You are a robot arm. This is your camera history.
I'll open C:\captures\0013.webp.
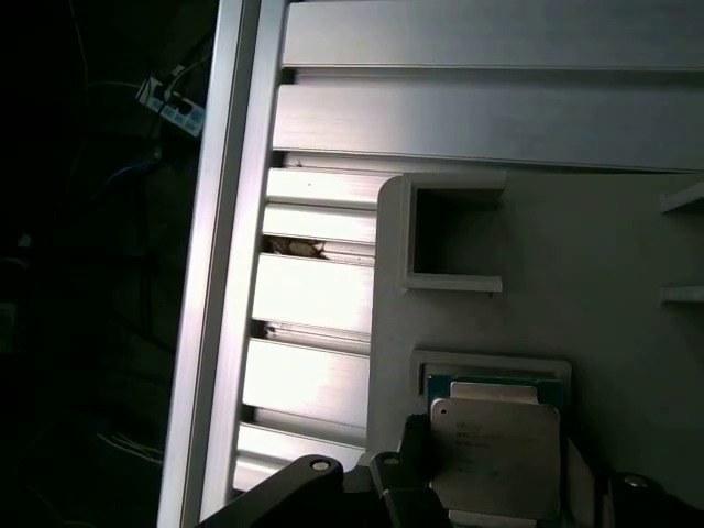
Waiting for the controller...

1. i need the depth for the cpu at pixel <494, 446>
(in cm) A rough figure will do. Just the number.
12
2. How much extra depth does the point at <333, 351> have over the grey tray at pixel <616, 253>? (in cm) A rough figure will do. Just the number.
3
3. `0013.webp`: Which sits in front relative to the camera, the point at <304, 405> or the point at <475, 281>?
point at <475, 281>
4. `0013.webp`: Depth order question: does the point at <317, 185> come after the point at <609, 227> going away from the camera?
Yes
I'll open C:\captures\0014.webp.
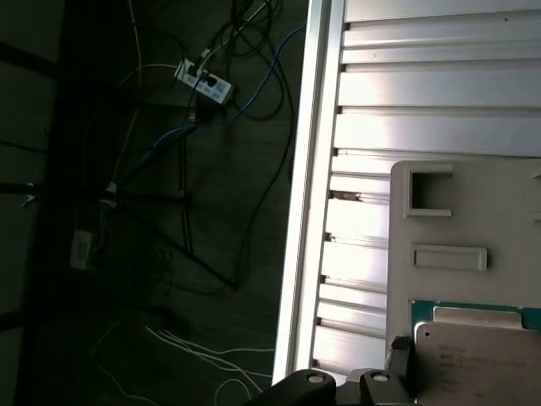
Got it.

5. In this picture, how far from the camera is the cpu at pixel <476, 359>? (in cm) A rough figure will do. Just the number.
14
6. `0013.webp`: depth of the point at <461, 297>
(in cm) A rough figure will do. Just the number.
17
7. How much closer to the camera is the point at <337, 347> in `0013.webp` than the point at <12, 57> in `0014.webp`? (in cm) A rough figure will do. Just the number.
93
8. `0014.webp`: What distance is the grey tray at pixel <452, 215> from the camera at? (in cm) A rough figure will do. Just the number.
31
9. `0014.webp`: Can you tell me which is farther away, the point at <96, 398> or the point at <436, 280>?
point at <96, 398>
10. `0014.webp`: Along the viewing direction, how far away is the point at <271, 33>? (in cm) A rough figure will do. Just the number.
114
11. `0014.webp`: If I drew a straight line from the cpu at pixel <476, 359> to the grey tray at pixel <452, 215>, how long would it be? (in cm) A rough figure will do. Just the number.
19
